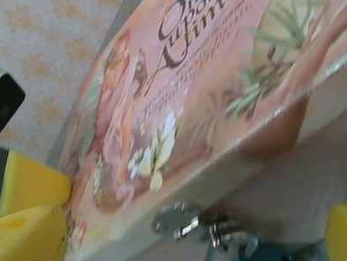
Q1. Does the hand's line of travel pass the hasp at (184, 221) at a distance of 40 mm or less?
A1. Yes.

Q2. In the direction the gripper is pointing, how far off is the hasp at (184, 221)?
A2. Approx. 22 mm.

